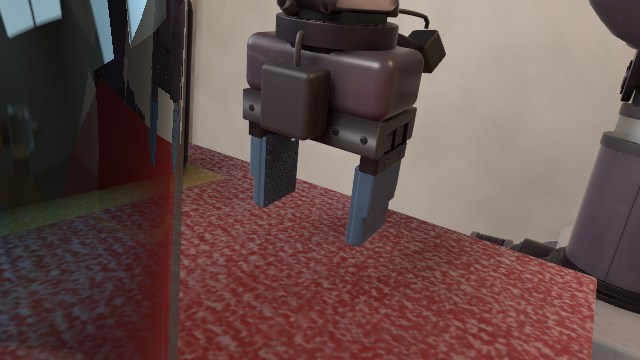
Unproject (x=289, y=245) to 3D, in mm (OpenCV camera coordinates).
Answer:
(-23, 49, 325)

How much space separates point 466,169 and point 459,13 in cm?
68.3

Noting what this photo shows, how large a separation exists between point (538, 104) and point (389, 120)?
1.789 meters

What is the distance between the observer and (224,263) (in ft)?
0.948

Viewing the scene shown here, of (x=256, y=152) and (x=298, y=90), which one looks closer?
(x=298, y=90)

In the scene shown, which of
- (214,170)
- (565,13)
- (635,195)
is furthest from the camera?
(565,13)

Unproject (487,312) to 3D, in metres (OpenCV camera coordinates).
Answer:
(0.105, 0.083, 0.273)

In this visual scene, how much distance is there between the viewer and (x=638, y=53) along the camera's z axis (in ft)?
1.843

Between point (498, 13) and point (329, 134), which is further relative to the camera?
point (498, 13)

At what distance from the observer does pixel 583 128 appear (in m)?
1.712

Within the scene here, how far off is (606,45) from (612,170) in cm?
130.8

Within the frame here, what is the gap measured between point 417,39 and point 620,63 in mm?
1690

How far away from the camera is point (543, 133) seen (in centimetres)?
179.3

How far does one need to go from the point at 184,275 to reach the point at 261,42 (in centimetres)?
14.8

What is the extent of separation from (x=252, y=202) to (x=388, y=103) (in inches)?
8.14

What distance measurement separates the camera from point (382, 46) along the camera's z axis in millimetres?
230

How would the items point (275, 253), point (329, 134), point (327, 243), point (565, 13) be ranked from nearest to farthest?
point (329, 134)
point (275, 253)
point (327, 243)
point (565, 13)

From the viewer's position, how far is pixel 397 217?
1.335 ft

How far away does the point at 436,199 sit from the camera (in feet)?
6.889

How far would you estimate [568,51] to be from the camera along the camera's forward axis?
1690mm

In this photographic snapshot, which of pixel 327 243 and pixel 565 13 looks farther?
pixel 565 13

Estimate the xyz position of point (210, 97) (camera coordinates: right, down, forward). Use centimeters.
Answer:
(-70.3, -53.0, 280.0)

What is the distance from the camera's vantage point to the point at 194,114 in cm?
291.2
